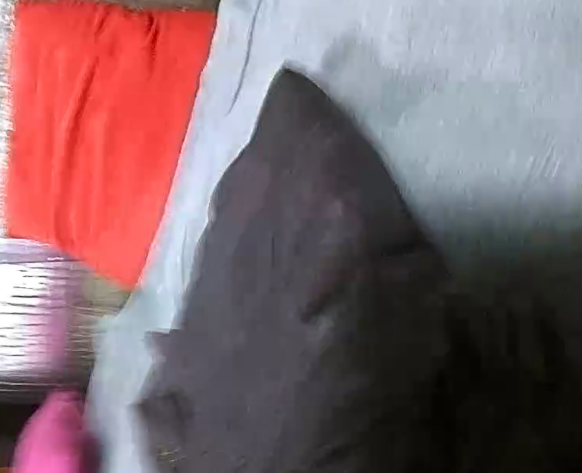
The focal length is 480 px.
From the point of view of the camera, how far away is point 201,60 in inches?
21.13

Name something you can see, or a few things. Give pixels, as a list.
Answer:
- jacket (320, 300)

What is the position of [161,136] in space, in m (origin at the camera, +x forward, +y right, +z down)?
(0.560, -0.149, -0.126)

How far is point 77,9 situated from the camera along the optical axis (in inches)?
23.34

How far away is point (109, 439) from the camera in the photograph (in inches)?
18.59

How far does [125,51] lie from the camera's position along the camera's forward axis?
0.566m

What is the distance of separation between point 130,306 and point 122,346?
48 millimetres

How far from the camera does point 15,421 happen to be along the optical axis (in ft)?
2.871

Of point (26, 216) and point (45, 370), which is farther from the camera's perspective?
point (45, 370)

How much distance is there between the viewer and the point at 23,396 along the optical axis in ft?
2.927

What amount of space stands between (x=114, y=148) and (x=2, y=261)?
38.5 cm

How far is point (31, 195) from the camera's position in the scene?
2.298 feet

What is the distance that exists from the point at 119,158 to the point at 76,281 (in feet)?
1.236

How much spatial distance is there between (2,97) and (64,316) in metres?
0.449

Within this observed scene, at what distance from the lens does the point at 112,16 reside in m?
0.572

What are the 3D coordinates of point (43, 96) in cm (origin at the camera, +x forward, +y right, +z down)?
(63.0, -35.0, -22.9)
